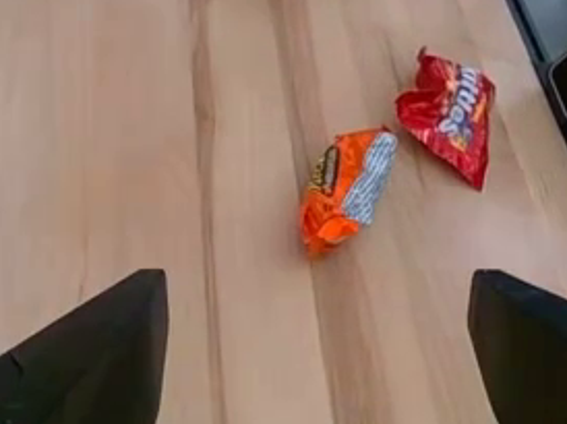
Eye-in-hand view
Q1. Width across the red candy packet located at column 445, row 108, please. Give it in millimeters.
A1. roughly 52 mm

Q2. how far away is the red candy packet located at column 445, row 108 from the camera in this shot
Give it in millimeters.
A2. roughly 358 mm

